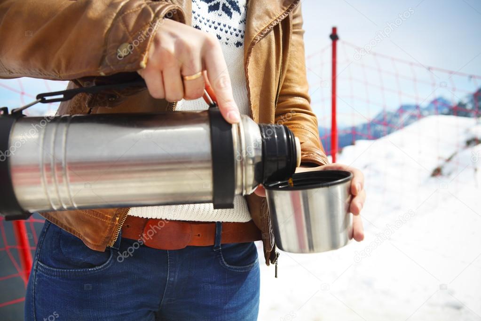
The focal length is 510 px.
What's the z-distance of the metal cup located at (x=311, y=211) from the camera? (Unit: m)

0.618 metres

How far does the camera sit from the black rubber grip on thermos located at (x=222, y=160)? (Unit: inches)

21.8 inches

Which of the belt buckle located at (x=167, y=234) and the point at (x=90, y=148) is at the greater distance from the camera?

the belt buckle located at (x=167, y=234)

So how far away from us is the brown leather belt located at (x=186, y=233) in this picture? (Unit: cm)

72.9 centimetres

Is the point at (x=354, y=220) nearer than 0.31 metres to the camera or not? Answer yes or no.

no

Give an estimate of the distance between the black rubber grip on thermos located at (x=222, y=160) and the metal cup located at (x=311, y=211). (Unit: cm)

13.9 centimetres

